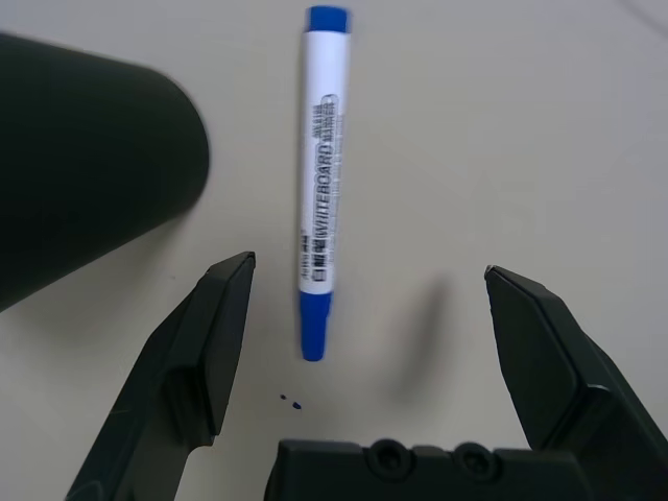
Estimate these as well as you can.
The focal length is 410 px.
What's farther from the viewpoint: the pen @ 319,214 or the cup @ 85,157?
the pen
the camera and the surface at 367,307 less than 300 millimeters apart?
yes
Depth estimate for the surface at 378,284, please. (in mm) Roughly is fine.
166 millimeters
